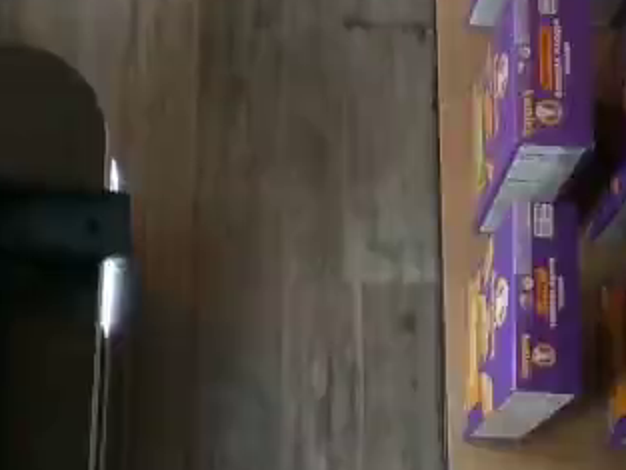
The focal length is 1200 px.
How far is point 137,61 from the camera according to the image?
1.122 meters

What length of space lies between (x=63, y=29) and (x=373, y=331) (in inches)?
16.01

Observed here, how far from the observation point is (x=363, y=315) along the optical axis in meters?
1.047

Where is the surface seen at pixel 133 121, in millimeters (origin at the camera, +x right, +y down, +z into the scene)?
(-164, -104, 1102)

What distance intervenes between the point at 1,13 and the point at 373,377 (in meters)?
0.487

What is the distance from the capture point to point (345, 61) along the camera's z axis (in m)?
1.125

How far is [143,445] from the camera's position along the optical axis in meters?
1.013

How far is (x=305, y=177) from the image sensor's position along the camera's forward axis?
42.75 inches

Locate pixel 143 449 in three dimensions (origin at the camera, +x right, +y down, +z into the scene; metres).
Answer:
(-0.141, 0.178, 1.012)

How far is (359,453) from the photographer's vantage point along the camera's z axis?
1.013 meters

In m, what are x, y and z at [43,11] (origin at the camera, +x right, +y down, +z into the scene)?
(-0.253, -0.210, 1.138)

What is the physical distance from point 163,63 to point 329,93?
15.7 cm

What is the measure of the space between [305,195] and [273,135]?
0.066 meters

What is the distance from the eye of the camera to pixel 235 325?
3.421ft

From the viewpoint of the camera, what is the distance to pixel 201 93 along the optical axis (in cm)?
111.2

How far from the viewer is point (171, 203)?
42.40 inches
